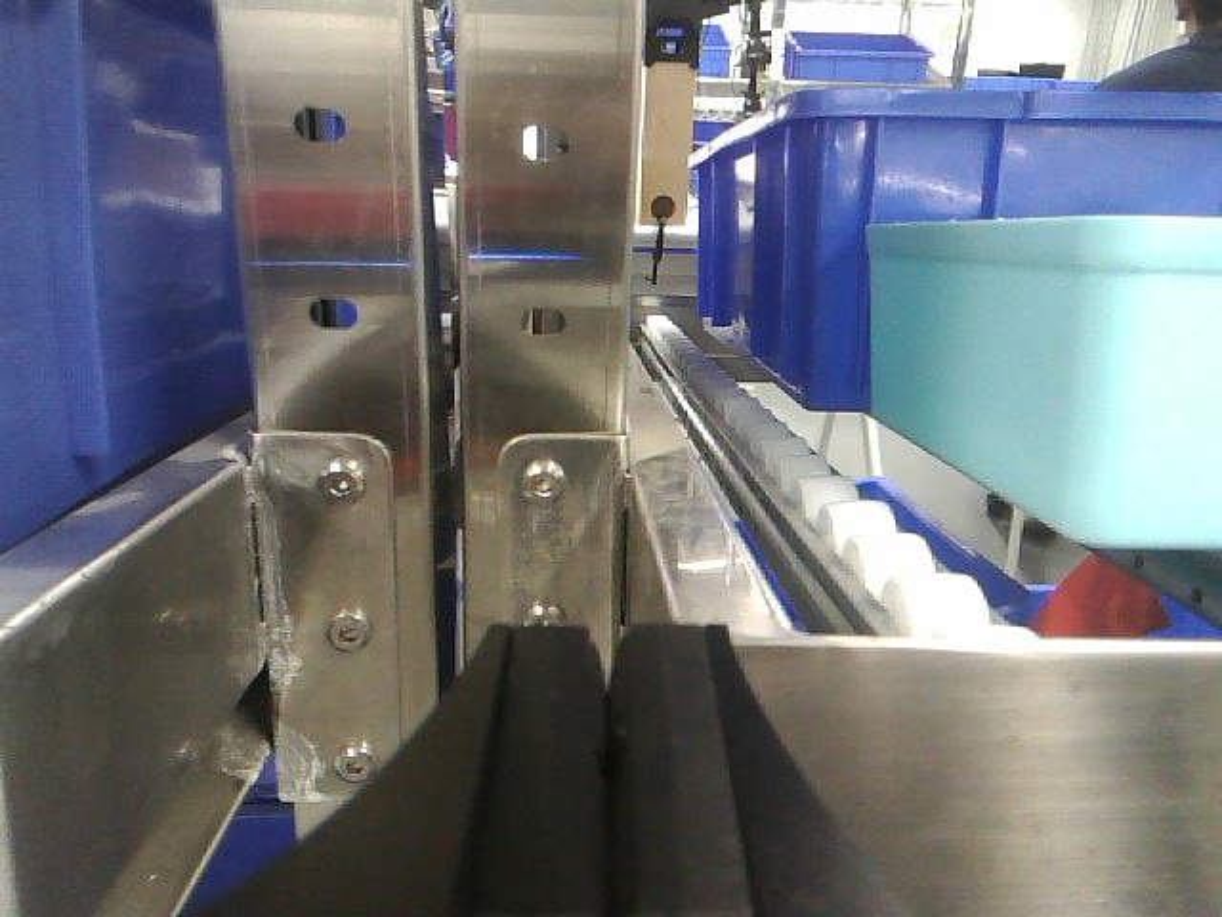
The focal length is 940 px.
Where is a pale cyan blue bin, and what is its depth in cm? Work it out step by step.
Pixel: (1045, 354)
Edge pixels: (1045, 218), (1045, 520)
Apparent span = 520 − 218 = 302 px
Actual span ≈ 10.7 cm
Distance = focal length × actual span ÷ apparent span = 940 × 10.7 ÷ 302 = 33.3 cm
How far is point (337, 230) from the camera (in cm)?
24.5
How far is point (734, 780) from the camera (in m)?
0.082
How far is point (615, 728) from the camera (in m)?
0.093
